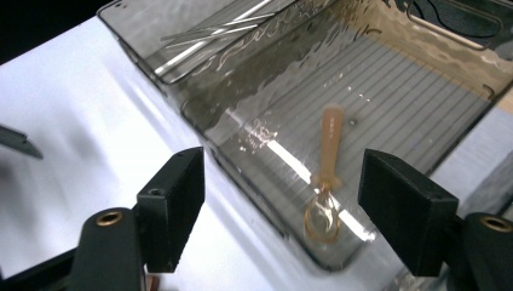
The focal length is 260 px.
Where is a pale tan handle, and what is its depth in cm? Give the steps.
Location: (327, 180)
Edge pixels: (325, 187), (328, 106)
Apparent span = sqrt((328 - 325)^2 + (187 - 106)^2) = 81 px
Physical span ≈ 7.8 cm
Distance = focal length * physical span / apparent span = 260 * 7.8 / 81 = 25.0 cm
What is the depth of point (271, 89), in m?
0.271
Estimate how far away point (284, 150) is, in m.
0.254
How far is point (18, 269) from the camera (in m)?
0.232
